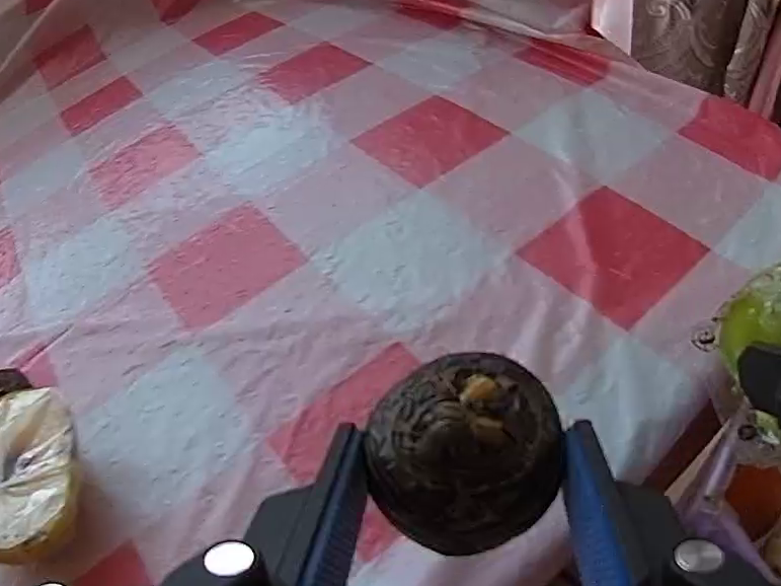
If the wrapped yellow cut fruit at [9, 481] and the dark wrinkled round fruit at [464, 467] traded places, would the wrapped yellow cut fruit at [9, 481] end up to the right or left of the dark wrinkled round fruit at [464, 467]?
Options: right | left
right
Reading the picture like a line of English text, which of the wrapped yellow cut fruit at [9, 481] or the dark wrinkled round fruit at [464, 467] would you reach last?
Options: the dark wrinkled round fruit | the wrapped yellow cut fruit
the dark wrinkled round fruit
